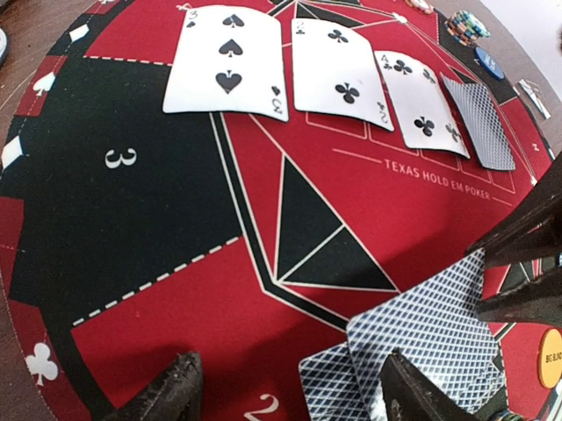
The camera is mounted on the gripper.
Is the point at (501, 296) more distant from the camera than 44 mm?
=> Yes.
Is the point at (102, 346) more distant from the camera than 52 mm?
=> Yes.
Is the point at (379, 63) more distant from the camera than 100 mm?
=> Yes.
